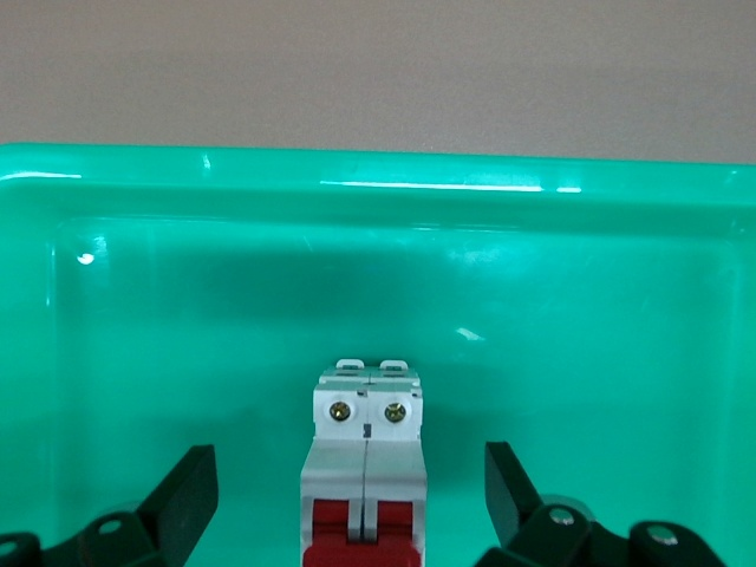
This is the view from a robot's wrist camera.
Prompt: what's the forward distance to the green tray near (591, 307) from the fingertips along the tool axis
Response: 2.7 cm or so.

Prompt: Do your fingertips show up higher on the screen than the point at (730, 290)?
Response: No.

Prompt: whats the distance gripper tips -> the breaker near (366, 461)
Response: Roughly 2.8 cm.

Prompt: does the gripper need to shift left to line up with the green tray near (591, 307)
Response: No.

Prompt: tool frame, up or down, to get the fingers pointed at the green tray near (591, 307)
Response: It's up.

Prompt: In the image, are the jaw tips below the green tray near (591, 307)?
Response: Yes.

